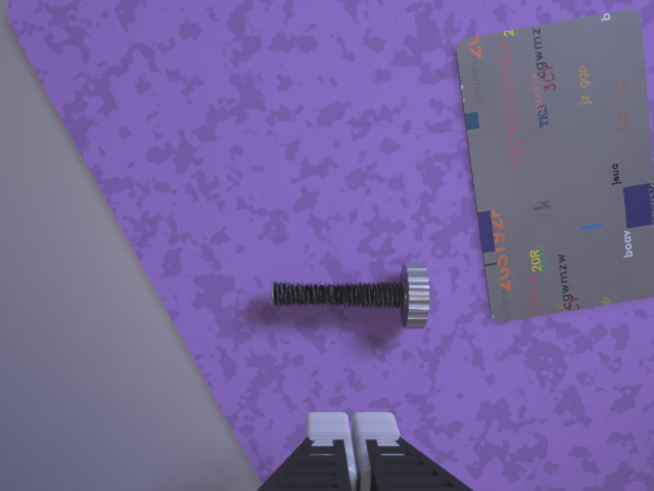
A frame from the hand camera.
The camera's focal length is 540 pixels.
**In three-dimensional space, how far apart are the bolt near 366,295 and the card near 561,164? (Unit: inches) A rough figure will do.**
3 inches

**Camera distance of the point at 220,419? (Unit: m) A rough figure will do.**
0.17 metres

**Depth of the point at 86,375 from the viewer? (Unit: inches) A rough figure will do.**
7 inches

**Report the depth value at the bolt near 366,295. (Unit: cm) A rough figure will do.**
15 centimetres

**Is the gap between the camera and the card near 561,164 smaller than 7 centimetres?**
no

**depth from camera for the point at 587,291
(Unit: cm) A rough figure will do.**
17 centimetres

